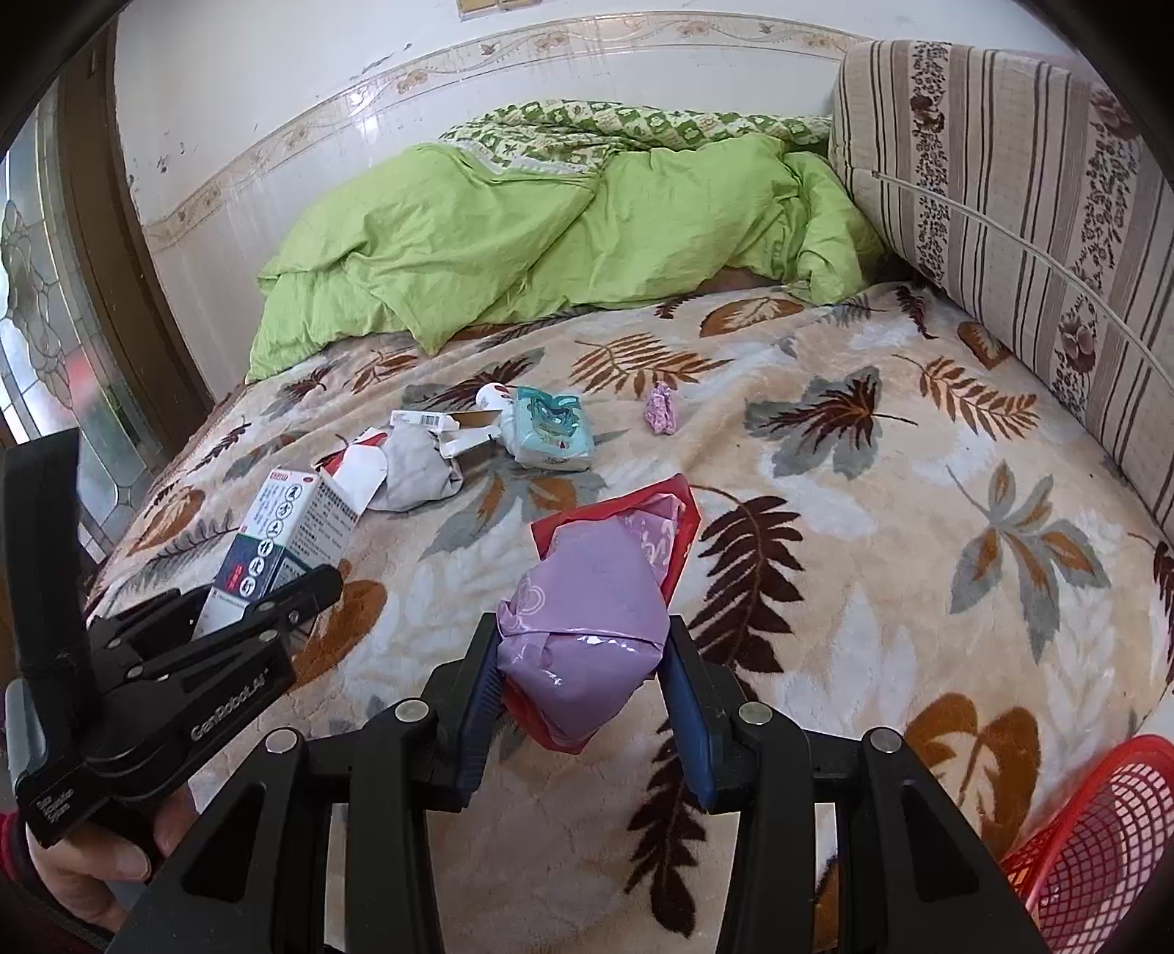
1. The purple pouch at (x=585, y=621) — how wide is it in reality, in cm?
roughly 3.7 centimetres
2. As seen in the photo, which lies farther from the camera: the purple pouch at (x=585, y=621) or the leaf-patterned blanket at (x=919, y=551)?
The leaf-patterned blanket is further.
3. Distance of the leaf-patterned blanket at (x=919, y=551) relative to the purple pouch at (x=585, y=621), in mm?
My estimate is 212 millimetres.
